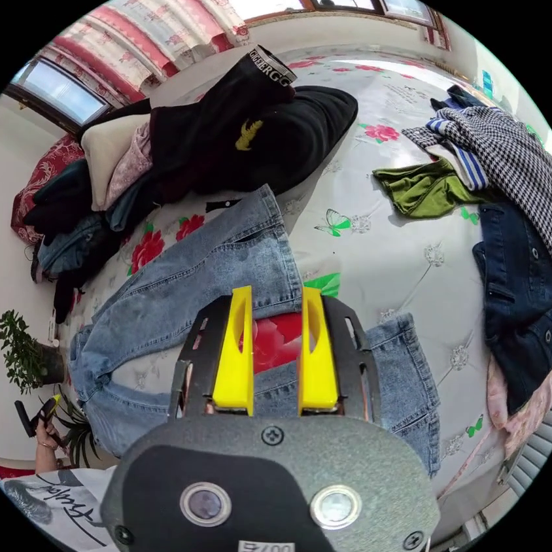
Query: What's the depth to point (257, 357)?
Result: 24.3 cm
Query: How far does point (128, 397) lie from the point of view of this shot?
Result: 26.2 cm
Query: What distance is point (261, 195) from the camera at?
Result: 28.1 cm
